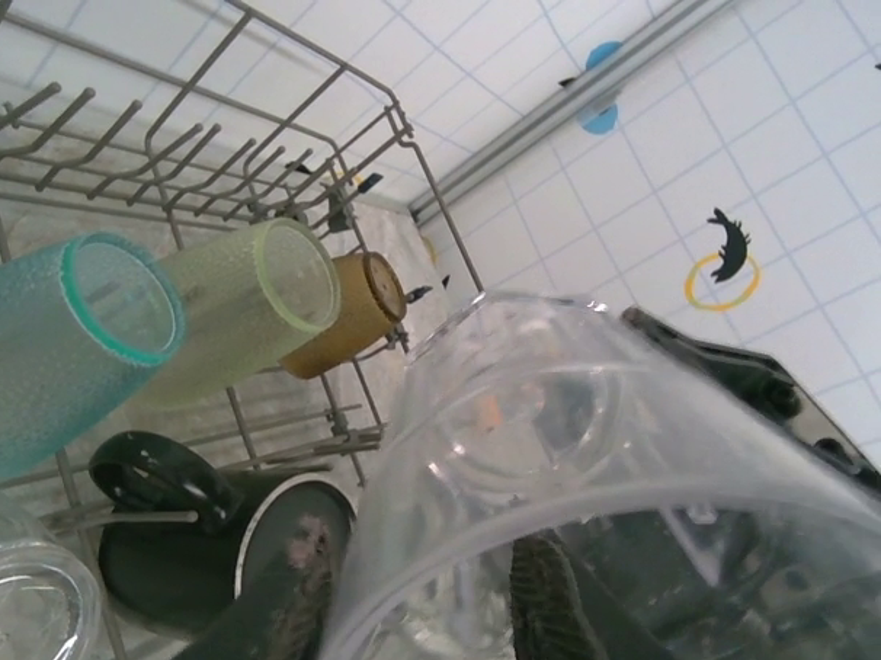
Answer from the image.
The distance from the fingertips to the dish rack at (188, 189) is 39.7 centimetres.
The left-right offset of the teal tumbler with respect to the end effector is 11.8 centimetres to the left.
The forward offset of the teal tumbler from the gripper's fingertips along the gripper's pointing direction is 10.0 centimetres.
